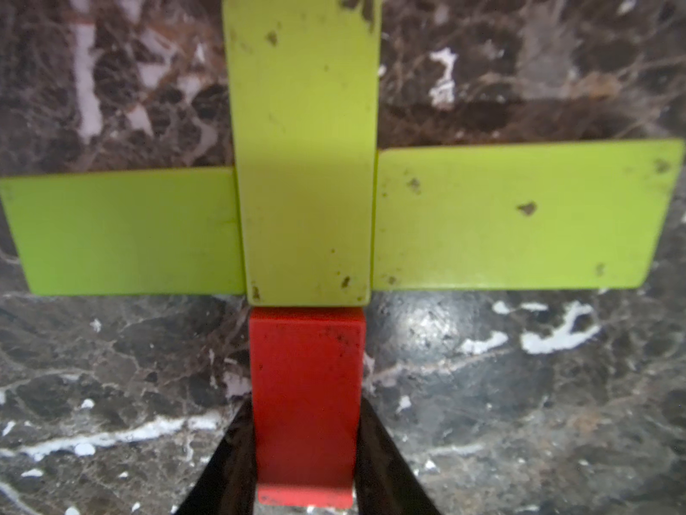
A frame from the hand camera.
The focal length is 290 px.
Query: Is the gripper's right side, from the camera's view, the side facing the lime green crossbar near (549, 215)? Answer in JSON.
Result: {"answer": "yes"}
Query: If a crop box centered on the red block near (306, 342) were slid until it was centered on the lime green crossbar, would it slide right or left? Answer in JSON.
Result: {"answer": "right"}
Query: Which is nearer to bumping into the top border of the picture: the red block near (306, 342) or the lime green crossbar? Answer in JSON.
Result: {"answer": "the lime green crossbar"}
